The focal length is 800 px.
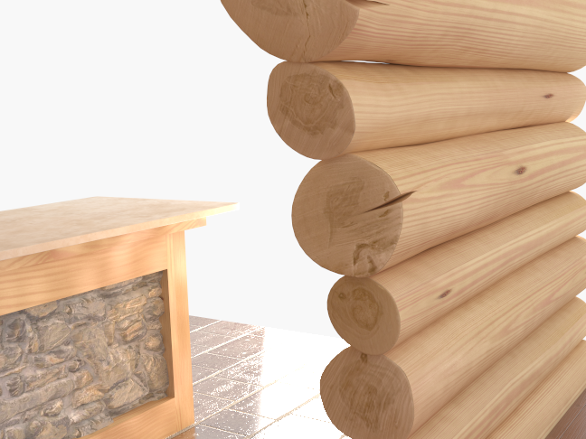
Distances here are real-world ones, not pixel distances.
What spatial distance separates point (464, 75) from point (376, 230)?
120cm

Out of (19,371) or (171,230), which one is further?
(171,230)

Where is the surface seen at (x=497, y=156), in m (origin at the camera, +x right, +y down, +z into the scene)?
(0.94, -0.29, 3.76)

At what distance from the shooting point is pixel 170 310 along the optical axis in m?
4.40

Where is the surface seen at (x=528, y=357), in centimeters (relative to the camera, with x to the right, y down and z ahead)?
(127, 75, 441)

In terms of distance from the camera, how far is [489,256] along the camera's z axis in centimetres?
374

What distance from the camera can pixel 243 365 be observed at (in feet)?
18.5

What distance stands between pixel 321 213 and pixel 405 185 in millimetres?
336

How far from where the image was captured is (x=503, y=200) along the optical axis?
3776mm

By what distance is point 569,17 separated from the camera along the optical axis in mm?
4414

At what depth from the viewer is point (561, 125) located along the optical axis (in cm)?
506

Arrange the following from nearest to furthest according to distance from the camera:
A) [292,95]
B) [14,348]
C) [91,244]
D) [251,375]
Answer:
[292,95] < [14,348] < [91,244] < [251,375]

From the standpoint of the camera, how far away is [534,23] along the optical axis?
3.92m

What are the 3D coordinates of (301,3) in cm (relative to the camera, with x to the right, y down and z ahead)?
(3, -68, 255)

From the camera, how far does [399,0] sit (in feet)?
8.81

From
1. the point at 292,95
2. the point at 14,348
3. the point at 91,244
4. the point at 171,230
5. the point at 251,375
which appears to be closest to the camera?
the point at 292,95

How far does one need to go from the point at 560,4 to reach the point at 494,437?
88.9 inches

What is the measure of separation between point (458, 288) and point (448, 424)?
601 millimetres

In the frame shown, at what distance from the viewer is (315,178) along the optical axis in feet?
9.82

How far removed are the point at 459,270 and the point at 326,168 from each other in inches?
33.7

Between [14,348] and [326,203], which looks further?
[14,348]

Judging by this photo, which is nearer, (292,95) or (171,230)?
(292,95)

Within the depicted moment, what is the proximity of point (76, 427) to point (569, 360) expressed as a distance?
121 inches
